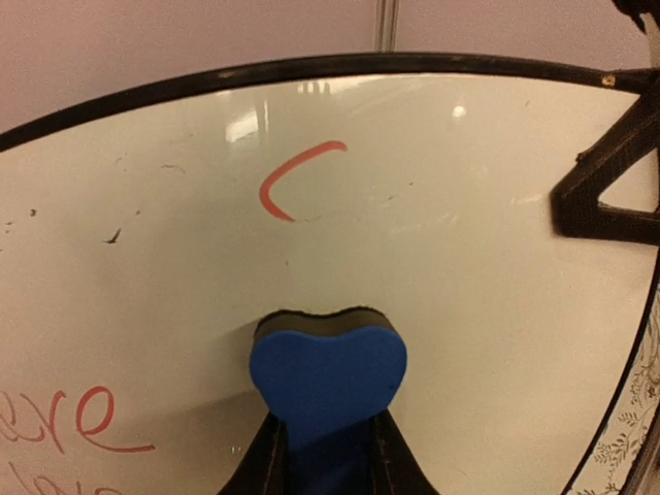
1. Work out how far pixel (77, 319) is from the camera's viewpoint.
0.092 m.
2. For this image, is the whiteboard at (464, 299) less than 0.052 m away from the camera?
No.
3. What is the depth value of the handwriting at (80, 417)?
0.104 m.
4. I'd like the distance from the camera to the eraser at (329, 372).
0.079 m.
5. Distance between the handwriting at (80, 417) and the whiteboard at (464, 299) please
0.147 m.
6. From where the camera is, is pixel (403, 229) the more distant one compared to pixel (536, 28)?
No.
7. At what distance from the camera does pixel (157, 256) appear?
0.087 m.
